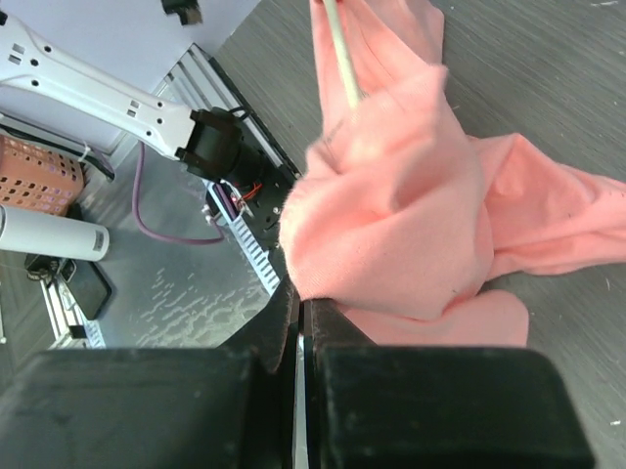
The actual distance between the spot at <366, 438> and the spot at <319, 282> is close to 10 centimetres.
The actual distance between the spot at <148, 75> and the spot at <402, 128> is close to 71 centimetres.
The actual distance between the spot at <181, 96> and the spot at <171, 36> is close to 10 centimetres.
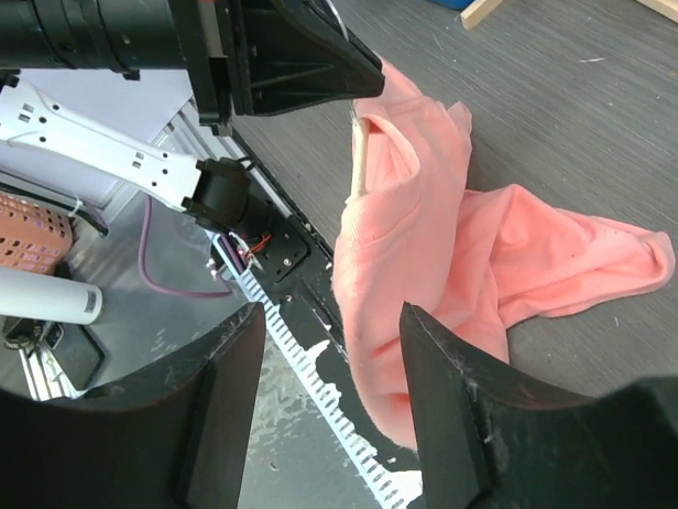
The actual distance between the spot at <39, 191> and the spot at <245, 45> is close to 69 centimetres.
The actual distance between the spot at <165, 67> and the spot at <499, 474> is close to 22 centimetres.
The actual distance between the spot at <318, 392> and the spot at <258, 469> is close to 13 centimetres.
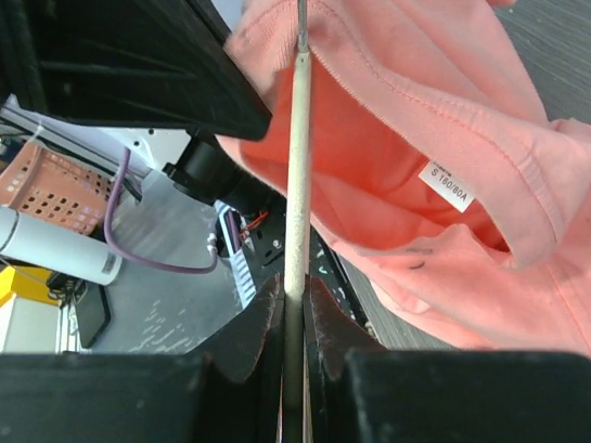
The actual distance between the spot at <20, 246> and the spot at <311, 356> is close to 70 centimetres.
The actual distance between the spot at <357, 96> and the spot at <236, 266> is close to 42 centimetres.
The actual distance between the spot at <407, 83> and the spot at <204, 99> is close to 7 centimetres.
